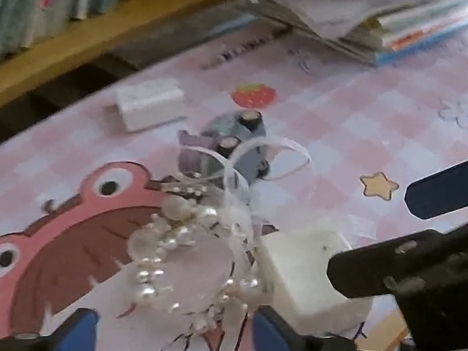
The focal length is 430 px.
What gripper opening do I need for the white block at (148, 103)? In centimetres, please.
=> 5 centimetres
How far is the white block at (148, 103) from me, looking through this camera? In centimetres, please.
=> 33 centimetres
